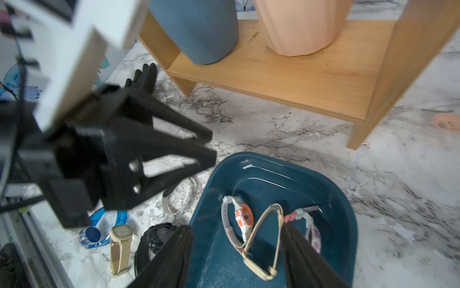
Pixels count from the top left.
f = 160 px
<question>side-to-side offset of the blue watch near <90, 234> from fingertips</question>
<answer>Left by 260 millimetres</answer>
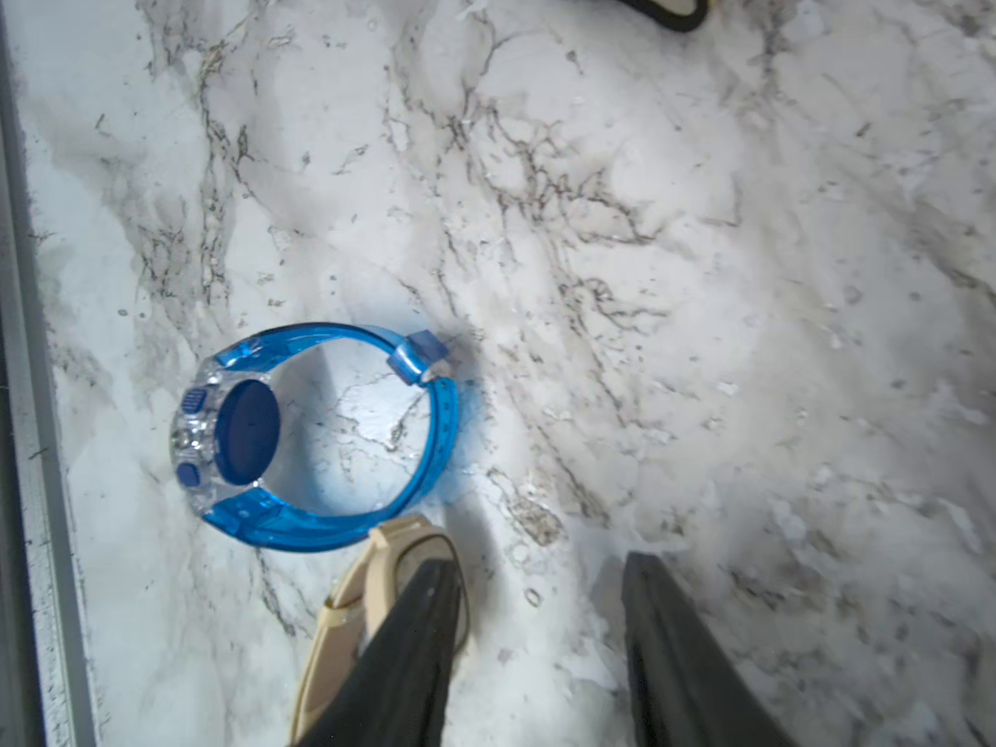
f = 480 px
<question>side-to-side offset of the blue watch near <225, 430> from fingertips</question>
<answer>Left by 86 millimetres</answer>
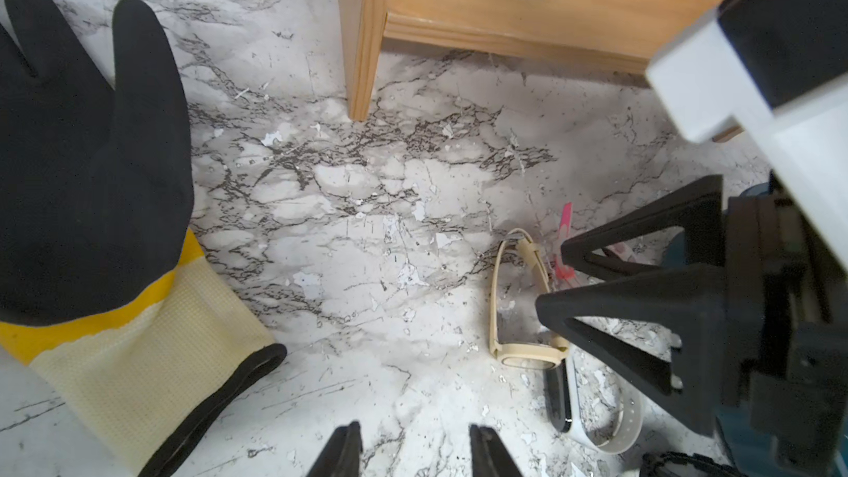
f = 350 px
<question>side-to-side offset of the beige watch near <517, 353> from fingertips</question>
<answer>Right by 57 millimetres</answer>
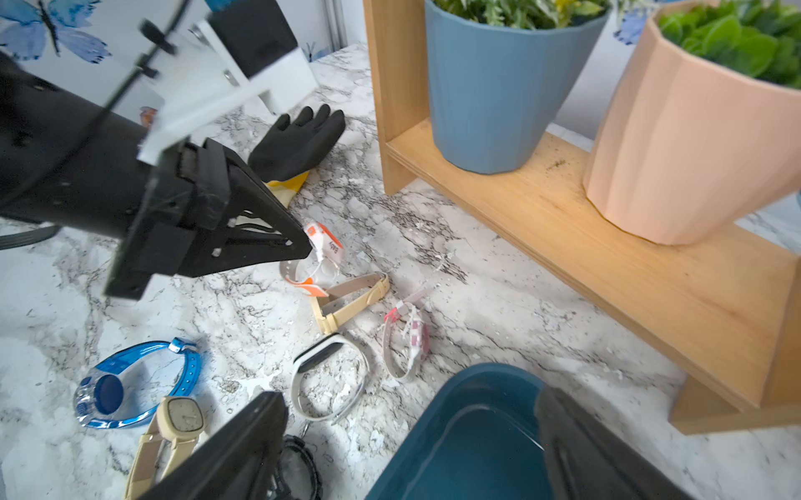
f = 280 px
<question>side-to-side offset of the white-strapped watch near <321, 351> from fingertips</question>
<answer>Left by 72 millimetres</answer>
